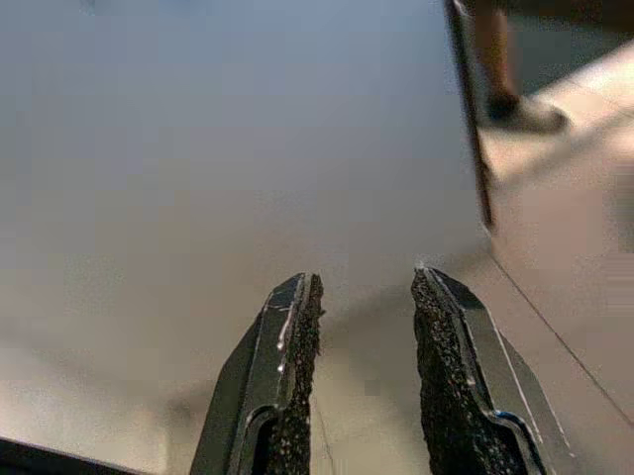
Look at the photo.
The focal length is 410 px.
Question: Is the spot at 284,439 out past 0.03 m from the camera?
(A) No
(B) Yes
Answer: (B) Yes

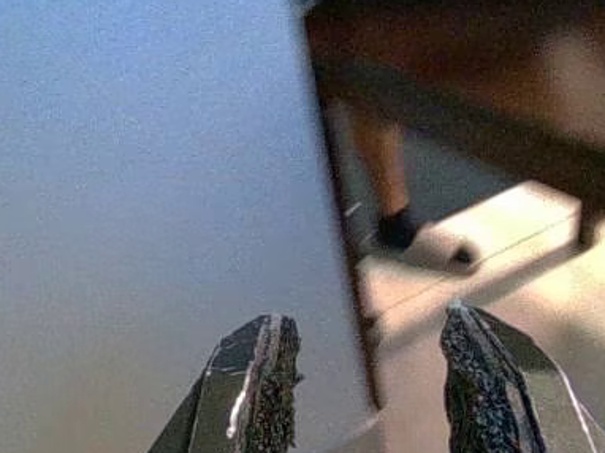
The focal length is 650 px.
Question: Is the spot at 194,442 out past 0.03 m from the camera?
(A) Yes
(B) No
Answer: (A) Yes

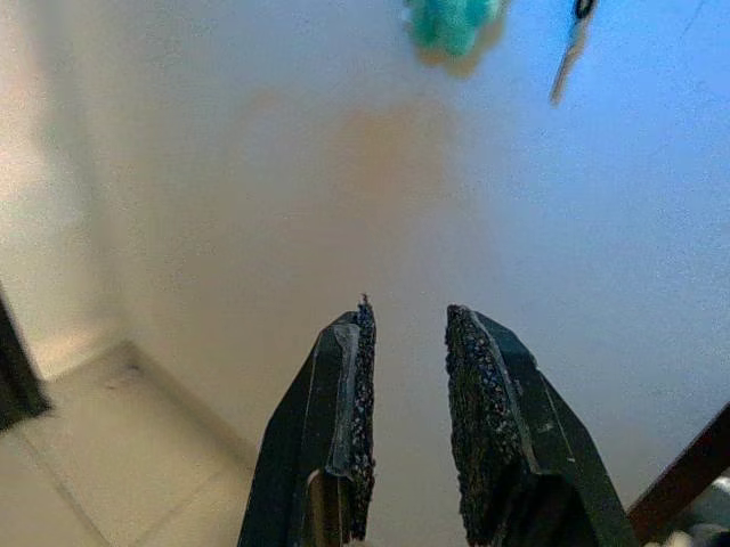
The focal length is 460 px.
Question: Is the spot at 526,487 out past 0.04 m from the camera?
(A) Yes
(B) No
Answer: (A) Yes

